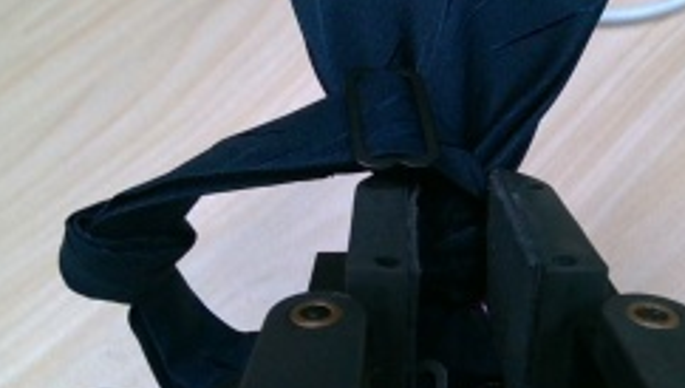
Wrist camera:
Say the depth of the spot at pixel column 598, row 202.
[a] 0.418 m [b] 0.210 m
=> [b] 0.210 m
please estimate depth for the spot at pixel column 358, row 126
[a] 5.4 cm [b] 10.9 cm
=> [b] 10.9 cm
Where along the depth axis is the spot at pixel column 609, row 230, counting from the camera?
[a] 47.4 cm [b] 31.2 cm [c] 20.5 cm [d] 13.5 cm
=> [c] 20.5 cm
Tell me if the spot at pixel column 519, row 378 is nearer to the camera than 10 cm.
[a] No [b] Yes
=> [b] Yes
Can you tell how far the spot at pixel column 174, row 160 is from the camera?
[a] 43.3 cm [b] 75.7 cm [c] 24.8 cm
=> [c] 24.8 cm
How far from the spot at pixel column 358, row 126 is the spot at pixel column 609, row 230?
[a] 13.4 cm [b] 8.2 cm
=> [a] 13.4 cm
